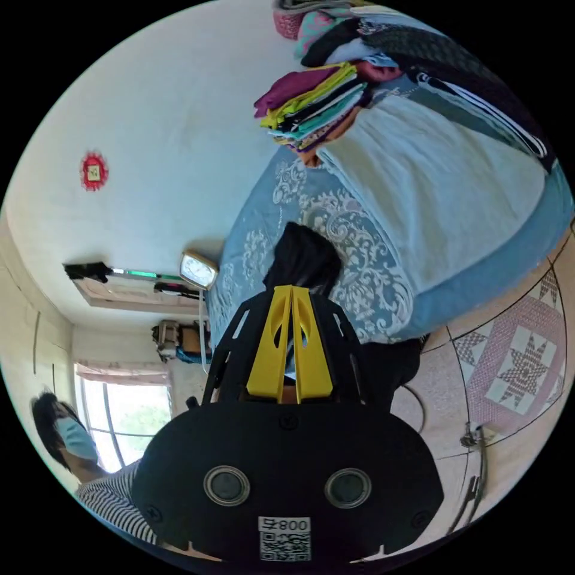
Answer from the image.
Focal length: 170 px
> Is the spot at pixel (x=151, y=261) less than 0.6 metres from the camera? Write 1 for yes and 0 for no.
0
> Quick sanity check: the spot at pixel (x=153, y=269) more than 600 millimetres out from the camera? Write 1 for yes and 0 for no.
1
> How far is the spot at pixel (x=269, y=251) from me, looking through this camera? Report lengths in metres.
The camera is 0.689 metres from the spot at pixel (x=269, y=251).
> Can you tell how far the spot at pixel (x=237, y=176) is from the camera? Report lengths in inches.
About 28.9 inches.
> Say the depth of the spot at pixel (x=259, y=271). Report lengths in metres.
It's roughly 0.741 metres from the lens.
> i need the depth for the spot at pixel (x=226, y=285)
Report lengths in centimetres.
The camera is 108.3 centimetres from the spot at pixel (x=226, y=285).
